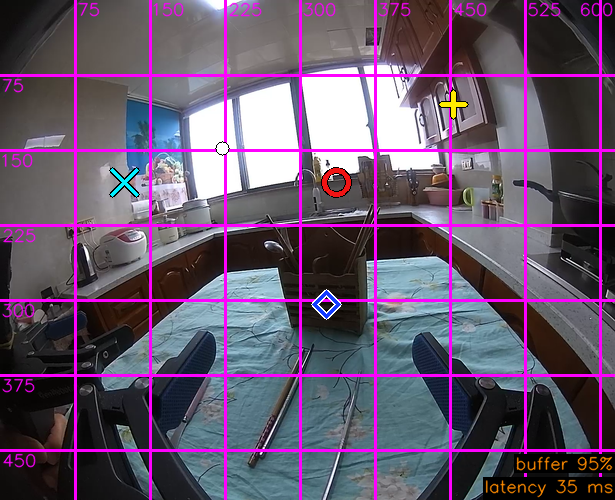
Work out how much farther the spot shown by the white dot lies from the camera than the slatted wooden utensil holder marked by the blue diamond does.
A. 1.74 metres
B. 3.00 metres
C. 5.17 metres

A. 1.74 metres

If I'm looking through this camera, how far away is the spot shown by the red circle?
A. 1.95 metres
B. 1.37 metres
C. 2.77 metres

A. 1.95 metres

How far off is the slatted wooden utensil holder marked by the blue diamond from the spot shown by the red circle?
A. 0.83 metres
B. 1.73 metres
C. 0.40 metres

B. 1.73 metres

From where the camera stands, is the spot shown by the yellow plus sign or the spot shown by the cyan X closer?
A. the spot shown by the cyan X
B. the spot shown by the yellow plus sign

B. the spot shown by the yellow plus sign

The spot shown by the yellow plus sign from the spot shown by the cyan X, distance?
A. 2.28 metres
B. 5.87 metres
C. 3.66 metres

A. 2.28 metres

